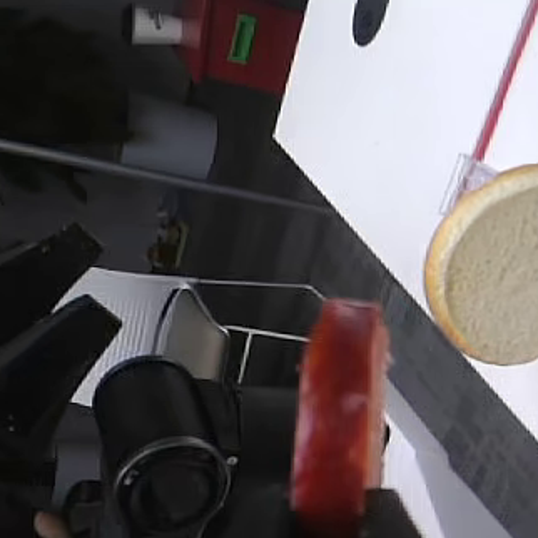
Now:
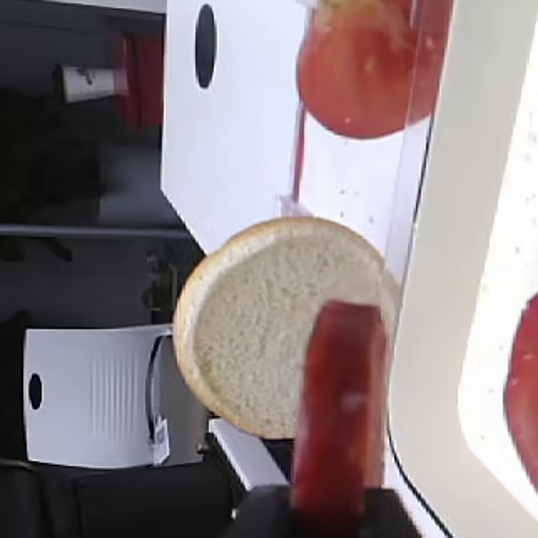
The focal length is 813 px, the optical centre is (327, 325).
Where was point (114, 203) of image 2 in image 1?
[137, 151]
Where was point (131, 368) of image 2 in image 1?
[141, 316]
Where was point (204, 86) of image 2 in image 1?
[363, 43]
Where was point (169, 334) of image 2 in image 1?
[185, 290]
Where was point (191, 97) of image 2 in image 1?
[339, 54]
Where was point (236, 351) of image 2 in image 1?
[479, 278]
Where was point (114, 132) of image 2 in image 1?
[149, 83]
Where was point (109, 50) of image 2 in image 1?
[182, 0]
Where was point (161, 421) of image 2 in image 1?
hidden
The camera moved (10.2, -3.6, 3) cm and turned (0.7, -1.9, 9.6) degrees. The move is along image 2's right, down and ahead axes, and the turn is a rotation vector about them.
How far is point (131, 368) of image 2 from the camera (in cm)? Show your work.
Same point in image 1: (141, 316)
Lens distortion: small
Corrected for the turn = (141, 316) rotated by (-0.7, 1.9, -9.6) degrees = (171, 355)
Disparity in x = 171 - 131 = 40 px
Pixels from centre = 171 - 327 = -156 px
Depth = (focal length * move right - pixels from centre * move ahead) / disparity = (813 * 10.2 - (-156) * 3) / 40 = (8292.6 - (-468)) / 40 = 8760.6 / 40 = 219.0 cm
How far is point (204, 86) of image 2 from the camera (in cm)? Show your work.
Same point in image 1: (363, 43)
Lens distortion: small
Corrected for the turn = (363, 43) rotated by (-0.7, 1.9, -9.6) degrees = (343, 49)
Disparity in x = 343 - 204 = 139 px
Pixels from centre = 343 - 327 = 16 px
Depth = (focal length * move right - pixels from centre * move ahead) / disparity = (813 * 10.2 - 16 * 3) / 139 = (8292.6 - 48) / 139 = 8244.6 / 139 = 59.3 cm
